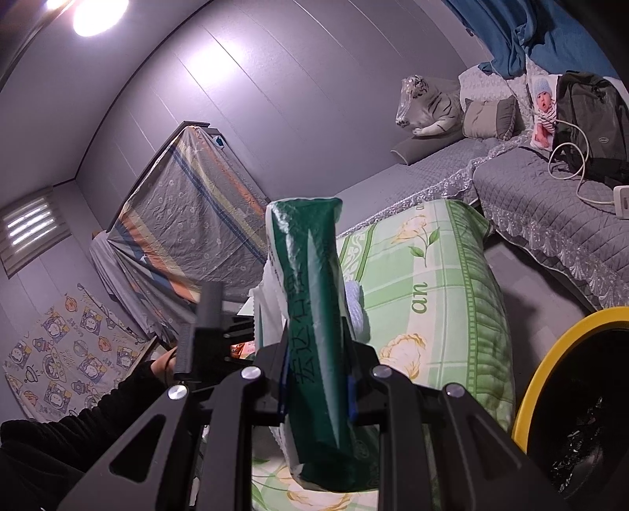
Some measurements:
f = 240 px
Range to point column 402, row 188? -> 4.0 ft
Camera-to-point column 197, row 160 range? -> 4.7 ft
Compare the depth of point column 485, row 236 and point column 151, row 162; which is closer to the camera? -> point column 485, row 236
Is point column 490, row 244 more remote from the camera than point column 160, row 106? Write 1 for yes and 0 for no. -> 0
